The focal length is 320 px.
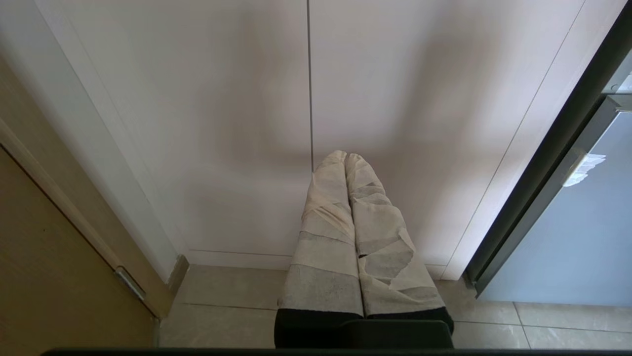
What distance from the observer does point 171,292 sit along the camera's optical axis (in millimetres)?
1063

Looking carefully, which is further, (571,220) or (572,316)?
(572,316)

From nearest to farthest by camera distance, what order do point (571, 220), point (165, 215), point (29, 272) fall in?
point (29, 272) → point (571, 220) → point (165, 215)

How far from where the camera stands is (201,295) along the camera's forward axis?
111.6 centimetres

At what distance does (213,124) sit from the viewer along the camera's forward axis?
0.743 m

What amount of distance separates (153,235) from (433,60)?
2.831 feet

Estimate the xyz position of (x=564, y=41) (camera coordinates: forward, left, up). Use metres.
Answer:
(0.577, -0.447, 0.240)

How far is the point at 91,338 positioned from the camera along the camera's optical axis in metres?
0.687

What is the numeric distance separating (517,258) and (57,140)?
1114mm

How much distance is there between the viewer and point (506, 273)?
952 millimetres

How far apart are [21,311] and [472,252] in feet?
3.591

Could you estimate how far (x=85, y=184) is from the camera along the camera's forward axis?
2.208 ft

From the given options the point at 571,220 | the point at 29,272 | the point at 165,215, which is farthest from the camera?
the point at 165,215

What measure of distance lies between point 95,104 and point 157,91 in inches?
5.82

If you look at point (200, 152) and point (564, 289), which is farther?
point (564, 289)

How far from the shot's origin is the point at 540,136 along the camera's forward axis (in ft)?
2.346

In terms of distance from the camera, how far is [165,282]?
1.029m

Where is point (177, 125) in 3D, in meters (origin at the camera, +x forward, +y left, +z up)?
(0.751, 0.304, 0.119)

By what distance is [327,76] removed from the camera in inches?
25.52

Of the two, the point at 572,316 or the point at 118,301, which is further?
the point at 572,316

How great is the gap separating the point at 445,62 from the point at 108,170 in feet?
2.489

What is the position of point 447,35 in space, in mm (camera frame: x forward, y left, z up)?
(580, -241, 252)

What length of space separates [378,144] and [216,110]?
0.371m
